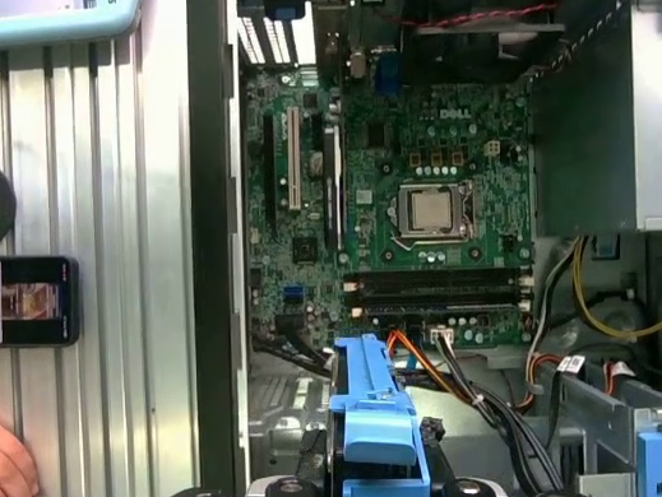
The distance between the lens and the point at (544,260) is 0.441 m.
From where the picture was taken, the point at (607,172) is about 0.323 m away.
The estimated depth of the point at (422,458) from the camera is 0.126 m.
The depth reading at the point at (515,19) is 0.291 m.
